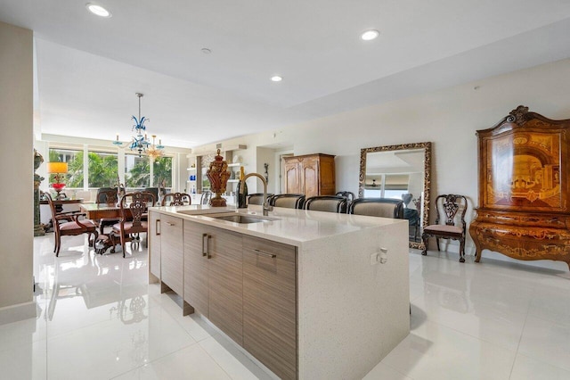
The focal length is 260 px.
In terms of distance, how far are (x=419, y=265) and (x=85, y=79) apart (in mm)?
5464

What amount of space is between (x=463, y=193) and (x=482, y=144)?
0.80 meters

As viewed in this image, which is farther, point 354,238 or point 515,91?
point 515,91

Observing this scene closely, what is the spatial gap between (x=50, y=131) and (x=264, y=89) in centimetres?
692

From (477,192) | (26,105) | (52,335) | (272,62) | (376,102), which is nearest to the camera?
(52,335)

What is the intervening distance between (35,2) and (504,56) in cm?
473

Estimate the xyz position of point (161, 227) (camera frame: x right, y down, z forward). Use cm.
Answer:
(-124, 37, 259)

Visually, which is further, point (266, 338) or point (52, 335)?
point (52, 335)

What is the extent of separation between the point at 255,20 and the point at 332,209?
77.3 inches

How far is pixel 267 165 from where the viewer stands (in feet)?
25.8

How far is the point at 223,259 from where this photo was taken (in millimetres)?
1653

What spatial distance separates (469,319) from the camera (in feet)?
6.82

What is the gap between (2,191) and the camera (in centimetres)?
213

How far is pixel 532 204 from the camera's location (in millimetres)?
3258

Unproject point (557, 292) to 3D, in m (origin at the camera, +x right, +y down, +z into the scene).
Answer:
(2.79, 1.05, 2.64)

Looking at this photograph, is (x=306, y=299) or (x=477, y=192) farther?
(x=477, y=192)

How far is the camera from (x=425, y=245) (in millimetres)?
4102

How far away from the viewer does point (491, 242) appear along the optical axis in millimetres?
3477

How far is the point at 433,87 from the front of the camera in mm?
4129

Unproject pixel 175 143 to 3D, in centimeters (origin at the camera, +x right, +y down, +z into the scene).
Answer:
(-396, -170, 934)

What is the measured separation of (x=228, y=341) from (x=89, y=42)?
10.2 ft

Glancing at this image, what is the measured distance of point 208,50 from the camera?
110 inches

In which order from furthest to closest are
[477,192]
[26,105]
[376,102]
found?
1. [376,102]
2. [477,192]
3. [26,105]
